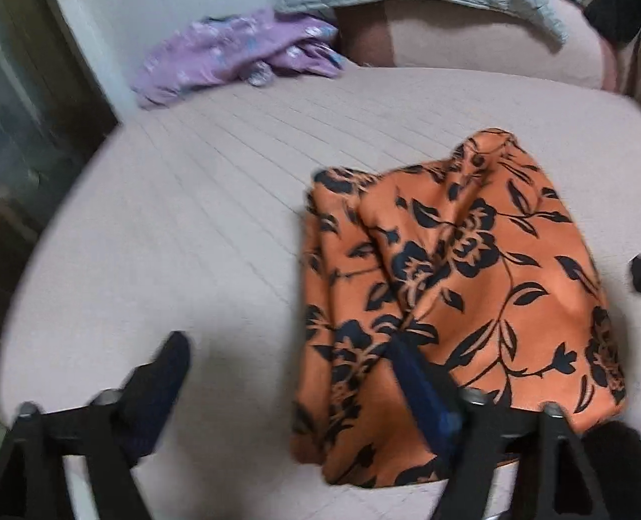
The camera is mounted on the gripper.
- what's the real distance the point at x=249, y=284 to the point at x=112, y=116
In cm, please. Return JSON.
- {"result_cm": 104.1}
- what's the real distance the point at x=221, y=92 to the point at x=213, y=222
In cm, please. Return JSON.
- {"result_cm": 35.7}
- what's the real distance the point at x=85, y=91 to the point at x=404, y=153
In cm, please. Return JSON.
- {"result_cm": 104.0}
